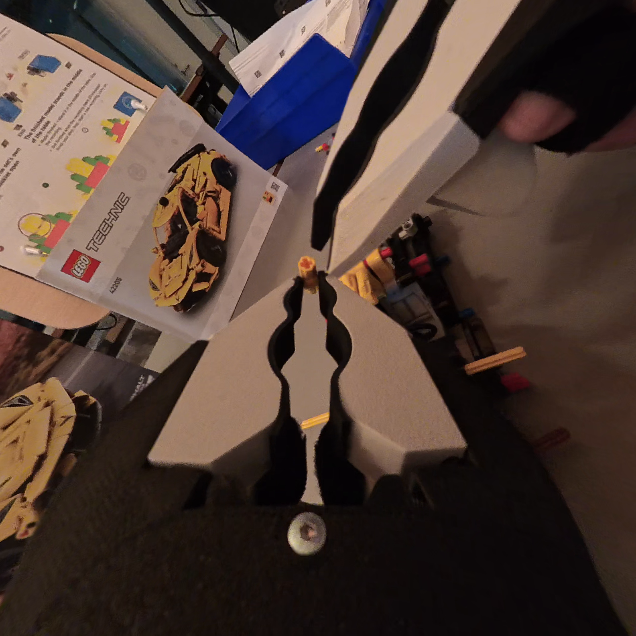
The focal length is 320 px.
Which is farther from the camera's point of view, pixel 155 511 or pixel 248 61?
pixel 248 61

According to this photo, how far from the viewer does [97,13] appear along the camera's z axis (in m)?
3.315

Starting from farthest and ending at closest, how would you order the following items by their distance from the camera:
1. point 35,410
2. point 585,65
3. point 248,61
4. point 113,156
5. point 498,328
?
point 248,61 > point 113,156 > point 35,410 > point 498,328 > point 585,65

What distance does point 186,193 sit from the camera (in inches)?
15.50

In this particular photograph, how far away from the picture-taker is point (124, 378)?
16.03 inches

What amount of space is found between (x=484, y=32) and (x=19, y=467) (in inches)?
19.14

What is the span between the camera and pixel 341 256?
119 mm

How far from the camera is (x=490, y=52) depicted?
0.074 metres

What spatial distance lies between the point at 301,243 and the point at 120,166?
8.48 inches

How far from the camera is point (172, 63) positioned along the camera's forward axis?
3649mm

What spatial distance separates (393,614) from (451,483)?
2.5 cm

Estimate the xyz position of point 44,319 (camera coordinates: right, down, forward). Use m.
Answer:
(-0.296, 0.000, 0.347)

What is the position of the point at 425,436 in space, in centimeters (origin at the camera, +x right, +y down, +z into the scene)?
(2.3, 2.5, 6.9)

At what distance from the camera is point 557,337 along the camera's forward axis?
15.7cm

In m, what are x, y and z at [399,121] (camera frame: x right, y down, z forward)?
(0.025, -0.060, 0.096)

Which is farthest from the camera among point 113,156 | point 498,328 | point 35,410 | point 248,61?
point 248,61

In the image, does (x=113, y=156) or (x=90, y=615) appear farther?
(x=113, y=156)

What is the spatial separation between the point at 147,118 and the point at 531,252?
42.0 cm

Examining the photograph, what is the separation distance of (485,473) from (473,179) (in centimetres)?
9.0

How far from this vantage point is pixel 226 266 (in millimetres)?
416

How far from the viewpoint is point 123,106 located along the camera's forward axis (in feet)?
1.349

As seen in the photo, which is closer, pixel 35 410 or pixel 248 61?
pixel 35 410

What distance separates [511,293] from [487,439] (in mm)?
140
